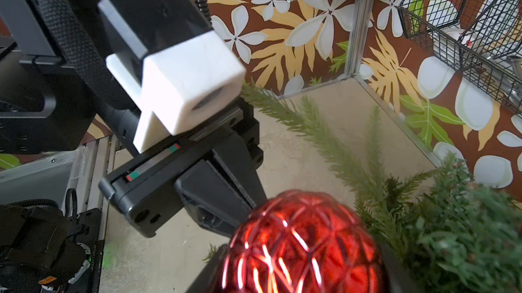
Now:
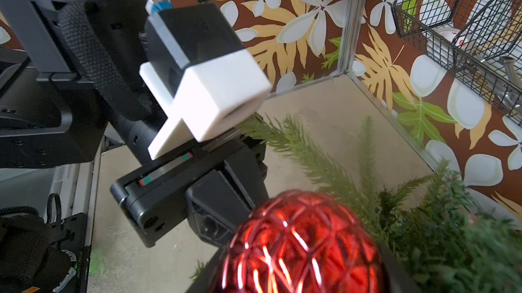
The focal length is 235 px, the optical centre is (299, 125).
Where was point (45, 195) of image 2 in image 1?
[63, 190]
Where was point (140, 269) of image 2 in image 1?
[150, 263]
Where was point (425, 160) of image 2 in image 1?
[433, 162]
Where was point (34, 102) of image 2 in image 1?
moved
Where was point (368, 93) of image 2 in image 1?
[375, 96]
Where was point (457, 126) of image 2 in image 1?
[465, 127]
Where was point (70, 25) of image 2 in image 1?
moved
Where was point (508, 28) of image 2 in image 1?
[514, 27]
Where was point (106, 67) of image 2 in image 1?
moved
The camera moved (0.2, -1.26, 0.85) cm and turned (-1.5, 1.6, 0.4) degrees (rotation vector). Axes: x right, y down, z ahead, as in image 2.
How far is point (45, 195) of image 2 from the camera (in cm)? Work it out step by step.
Same point in image 1: (63, 190)
Lens distortion: small
Corrected for the turn = (63, 190) rotated by (1.5, -1.6, -0.4) degrees = (52, 187)
Parallax in y = 187 - 195 = -8 px, too small to triangulate
Estimated depth ≈ 50.3 cm
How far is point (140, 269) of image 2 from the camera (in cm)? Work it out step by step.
Same point in image 1: (150, 263)
Lens distortion: small, but non-square pixels can throw off triangulation
Estimated depth ≈ 41.8 cm
